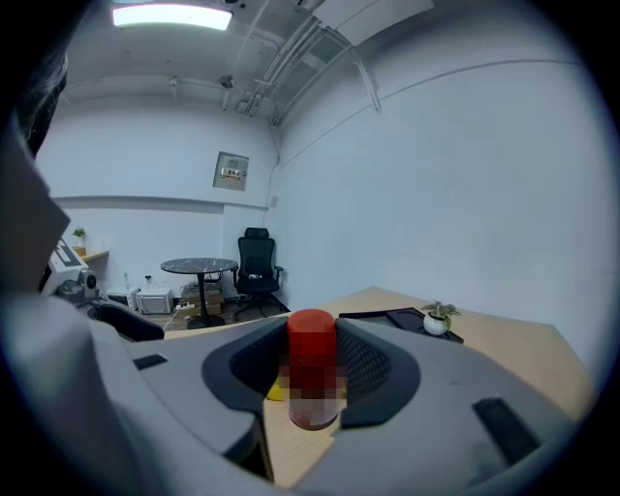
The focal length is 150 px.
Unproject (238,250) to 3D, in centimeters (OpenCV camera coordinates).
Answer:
(-110.2, 8.8, 209.5)

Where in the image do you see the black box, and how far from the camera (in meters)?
(383, 317), 0.387 meters

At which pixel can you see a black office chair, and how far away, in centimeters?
[255,267], 202.0 centimeters

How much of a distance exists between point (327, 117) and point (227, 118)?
171.7 cm

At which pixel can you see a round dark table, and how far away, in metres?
[199, 265], 1.244 metres

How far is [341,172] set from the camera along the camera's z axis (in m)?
1.157

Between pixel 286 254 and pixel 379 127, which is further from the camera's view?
pixel 286 254

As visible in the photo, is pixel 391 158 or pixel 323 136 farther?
pixel 323 136

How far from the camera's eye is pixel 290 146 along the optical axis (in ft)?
6.246

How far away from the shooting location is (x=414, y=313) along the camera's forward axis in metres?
0.367

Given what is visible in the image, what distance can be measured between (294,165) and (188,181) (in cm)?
150.3

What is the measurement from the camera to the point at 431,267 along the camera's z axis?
0.638 m

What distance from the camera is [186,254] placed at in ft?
5.655

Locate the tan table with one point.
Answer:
(523,354)

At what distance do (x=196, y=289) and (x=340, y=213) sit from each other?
1.996 metres

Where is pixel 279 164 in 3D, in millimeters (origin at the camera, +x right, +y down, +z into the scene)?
(-515, -1321, 2187)

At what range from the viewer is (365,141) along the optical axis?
942mm

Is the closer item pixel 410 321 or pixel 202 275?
pixel 410 321

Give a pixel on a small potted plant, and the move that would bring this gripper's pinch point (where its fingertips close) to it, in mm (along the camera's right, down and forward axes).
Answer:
[439, 319], offset (307, 122, 147)

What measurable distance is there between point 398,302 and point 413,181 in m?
0.674

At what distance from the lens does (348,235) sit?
1108 mm

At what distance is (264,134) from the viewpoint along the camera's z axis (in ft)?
6.841

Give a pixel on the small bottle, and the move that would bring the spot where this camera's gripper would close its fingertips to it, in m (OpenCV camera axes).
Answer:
(313, 342), offset (0.009, 0.009, -0.025)
